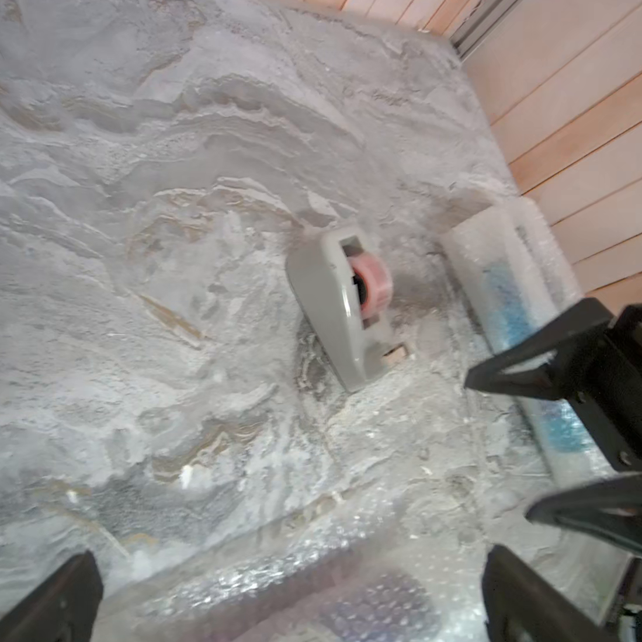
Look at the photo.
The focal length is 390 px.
### Tool tip moves 50 centimeters along its heading. Still short of the grey tape dispenser at <340, 311> afterwards?
no

### Is the grey tape dispenser at <340, 311> on the gripper's right or left side?
right

